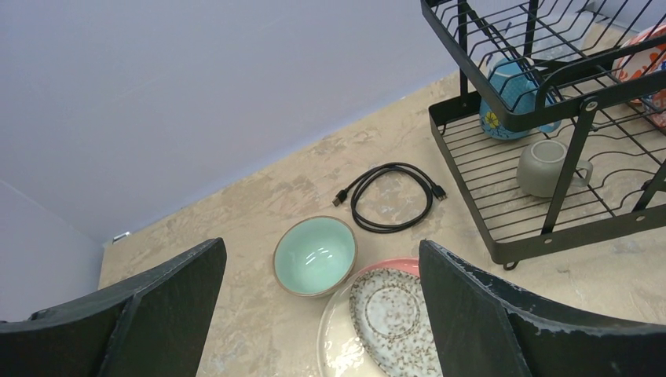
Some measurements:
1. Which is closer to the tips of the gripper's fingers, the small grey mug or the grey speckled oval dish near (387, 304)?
the grey speckled oval dish
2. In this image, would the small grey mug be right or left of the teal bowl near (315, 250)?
right
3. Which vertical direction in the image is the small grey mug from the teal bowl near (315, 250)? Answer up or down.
up
